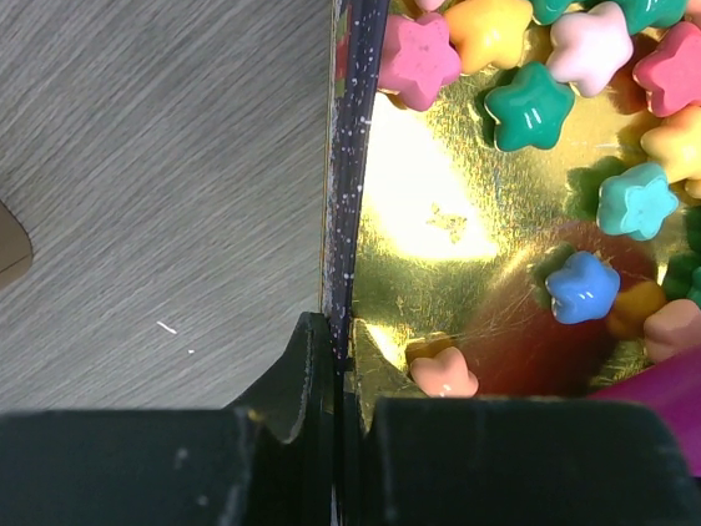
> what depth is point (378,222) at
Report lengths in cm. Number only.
16.1
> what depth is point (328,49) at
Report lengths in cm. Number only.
18.1
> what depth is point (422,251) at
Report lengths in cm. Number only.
16.5
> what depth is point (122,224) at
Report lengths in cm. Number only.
22.6
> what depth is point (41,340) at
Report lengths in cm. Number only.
26.5
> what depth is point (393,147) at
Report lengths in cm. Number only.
15.3
